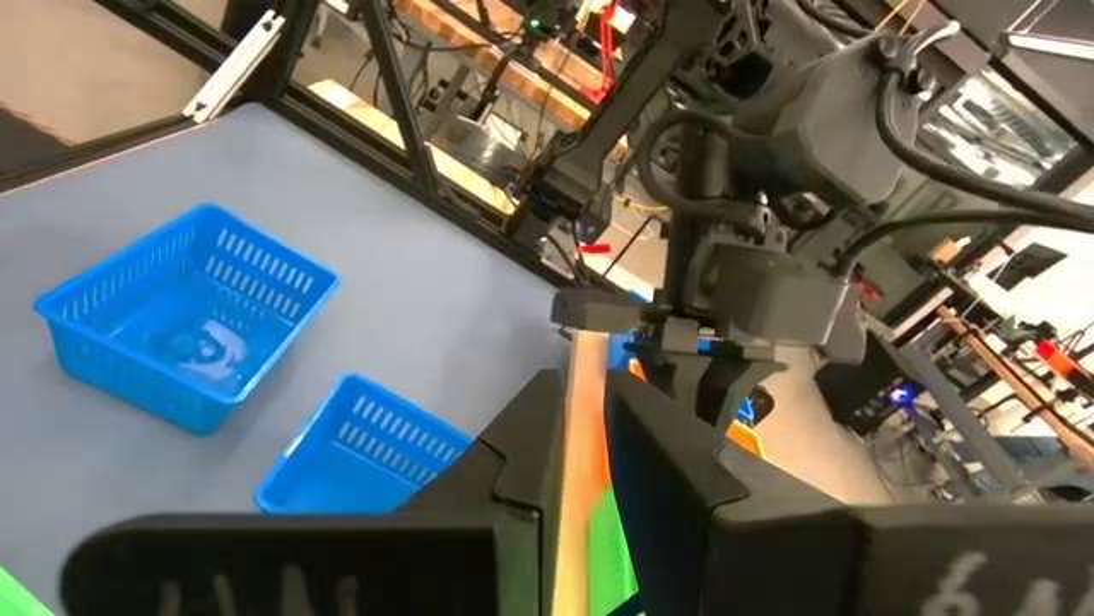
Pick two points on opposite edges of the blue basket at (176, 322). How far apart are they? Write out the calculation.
Physical size ≈ 14.8 cm
Edge pixels: (106, 391), (245, 224)
Size in the image = √((245 − 106)² + (391 − 224)²) = 217 px
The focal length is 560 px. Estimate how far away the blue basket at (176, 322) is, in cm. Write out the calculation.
Depth = focal length × physical size ÷ size in the image = 560 × 14.8 ÷ 217 = 38.2 cm
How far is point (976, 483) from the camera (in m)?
2.894
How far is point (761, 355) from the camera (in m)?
0.308
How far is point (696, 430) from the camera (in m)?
0.077
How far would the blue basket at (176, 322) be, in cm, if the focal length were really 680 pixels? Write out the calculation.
Depth = focal length × physical size ÷ size in the image = 680 × 14.8 ÷ 217 = 46.4 cm
